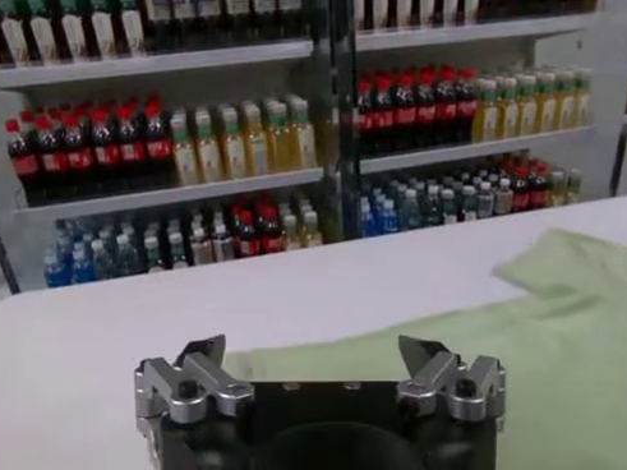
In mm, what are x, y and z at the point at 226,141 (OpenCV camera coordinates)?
(-254, -272, 1215)

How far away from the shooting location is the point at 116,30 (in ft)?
3.501

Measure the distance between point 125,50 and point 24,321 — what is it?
0.875m

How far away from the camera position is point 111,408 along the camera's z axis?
1.132ft

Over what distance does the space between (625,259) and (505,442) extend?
14.01 inches

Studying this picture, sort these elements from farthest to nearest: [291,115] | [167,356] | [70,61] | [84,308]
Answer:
1. [291,115]
2. [70,61]
3. [84,308]
4. [167,356]

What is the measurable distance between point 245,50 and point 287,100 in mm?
220

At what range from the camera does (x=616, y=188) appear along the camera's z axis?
1.500 m

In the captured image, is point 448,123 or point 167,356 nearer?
point 167,356

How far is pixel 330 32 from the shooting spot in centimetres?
109.1

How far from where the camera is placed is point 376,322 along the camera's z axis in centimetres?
44.1

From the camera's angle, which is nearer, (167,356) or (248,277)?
(167,356)

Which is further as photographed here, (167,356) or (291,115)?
(291,115)

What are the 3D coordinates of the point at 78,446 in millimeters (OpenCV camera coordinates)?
(-182, 163, 310)

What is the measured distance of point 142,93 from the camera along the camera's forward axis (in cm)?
136.8

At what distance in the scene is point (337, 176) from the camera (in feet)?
4.039

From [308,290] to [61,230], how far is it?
119.5cm

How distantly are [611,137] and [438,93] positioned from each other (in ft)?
2.118

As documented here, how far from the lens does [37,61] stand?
1.043 m

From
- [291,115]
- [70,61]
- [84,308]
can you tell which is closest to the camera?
[84,308]

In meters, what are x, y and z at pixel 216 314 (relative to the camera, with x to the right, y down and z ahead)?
(-0.109, 0.089, 0.465)

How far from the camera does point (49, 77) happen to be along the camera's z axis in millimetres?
1039

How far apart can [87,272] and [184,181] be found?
0.396m
